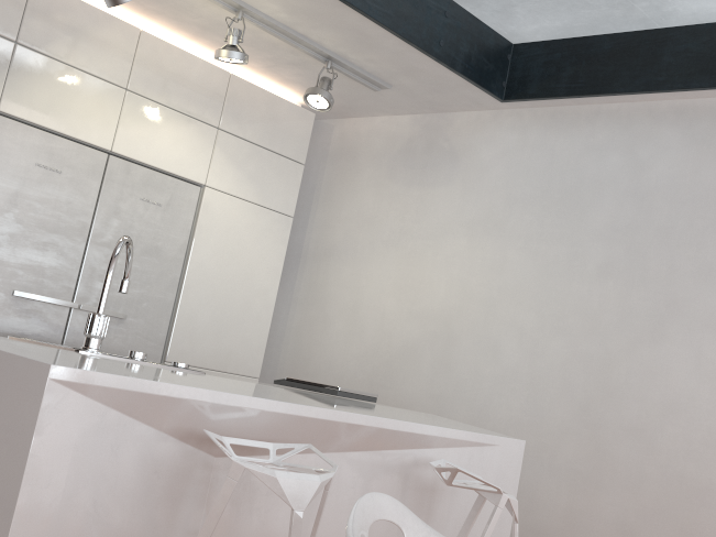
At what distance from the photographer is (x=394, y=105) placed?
536 cm

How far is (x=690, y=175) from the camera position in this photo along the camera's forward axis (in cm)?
423

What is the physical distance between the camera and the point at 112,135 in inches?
185

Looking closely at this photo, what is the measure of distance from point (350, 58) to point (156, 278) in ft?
4.75

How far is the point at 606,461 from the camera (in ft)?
13.8

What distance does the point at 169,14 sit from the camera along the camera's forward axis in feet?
15.3

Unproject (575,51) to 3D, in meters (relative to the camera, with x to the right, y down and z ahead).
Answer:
(1.05, -1.05, 4.63)

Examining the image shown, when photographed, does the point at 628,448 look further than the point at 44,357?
Yes

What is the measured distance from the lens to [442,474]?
127 inches

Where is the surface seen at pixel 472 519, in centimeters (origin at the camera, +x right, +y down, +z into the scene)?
(40, 88, 344)

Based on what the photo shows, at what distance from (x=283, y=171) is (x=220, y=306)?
84 centimetres

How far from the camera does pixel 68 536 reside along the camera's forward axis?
252 centimetres

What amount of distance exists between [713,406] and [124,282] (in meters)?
2.38

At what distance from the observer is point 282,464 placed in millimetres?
2849

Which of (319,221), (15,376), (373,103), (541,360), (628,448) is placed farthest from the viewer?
(319,221)

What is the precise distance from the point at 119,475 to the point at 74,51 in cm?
252

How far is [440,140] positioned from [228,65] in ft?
3.96

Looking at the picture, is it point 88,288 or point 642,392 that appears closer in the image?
point 642,392

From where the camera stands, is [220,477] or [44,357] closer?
[44,357]

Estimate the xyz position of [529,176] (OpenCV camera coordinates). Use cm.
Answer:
(86, -46, 482)

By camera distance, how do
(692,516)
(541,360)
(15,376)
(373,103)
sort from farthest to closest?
(373,103), (541,360), (692,516), (15,376)

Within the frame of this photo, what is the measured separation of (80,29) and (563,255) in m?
2.47

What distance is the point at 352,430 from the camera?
10.6ft
